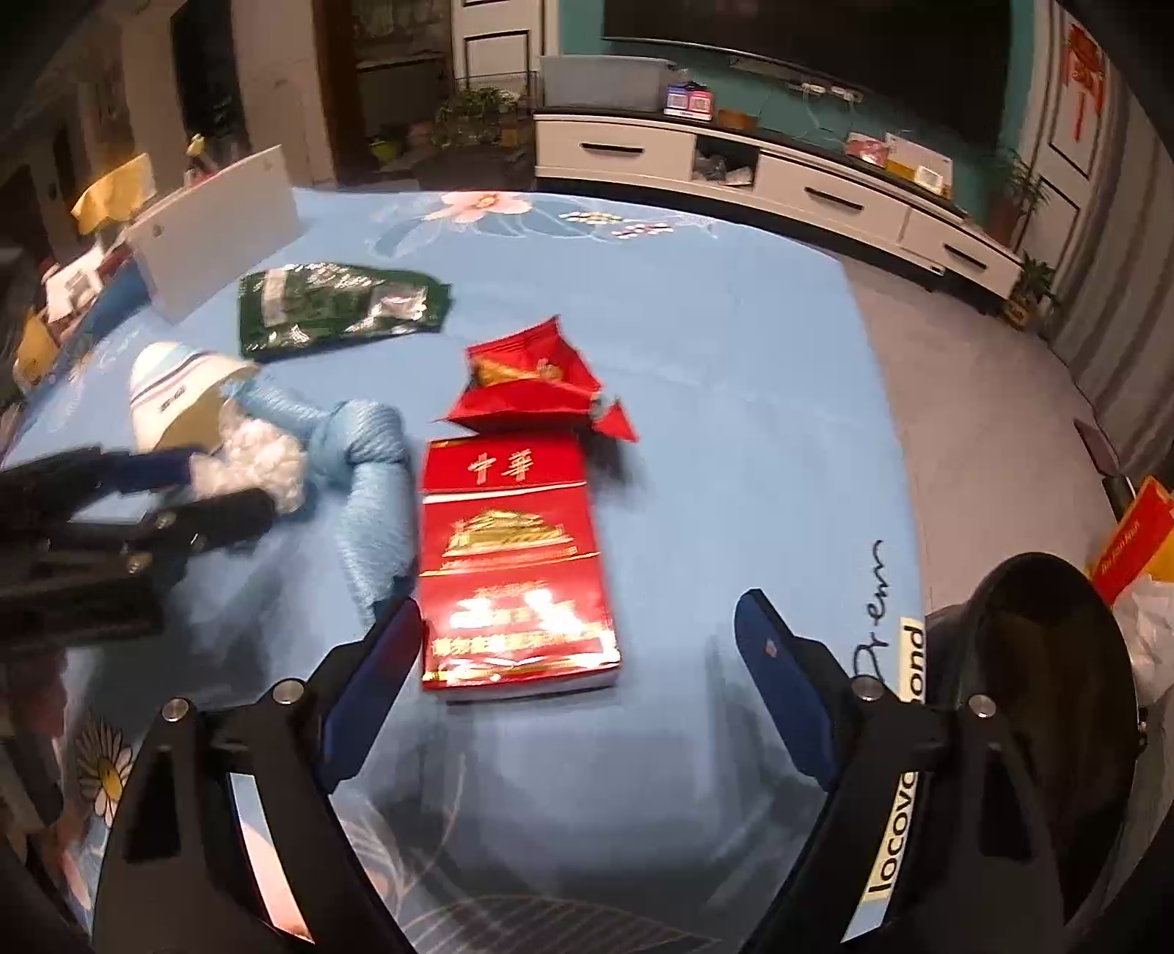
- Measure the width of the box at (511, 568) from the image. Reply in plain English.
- Looks like 2.1 in.
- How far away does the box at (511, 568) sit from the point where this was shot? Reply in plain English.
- Around 5.1 in.
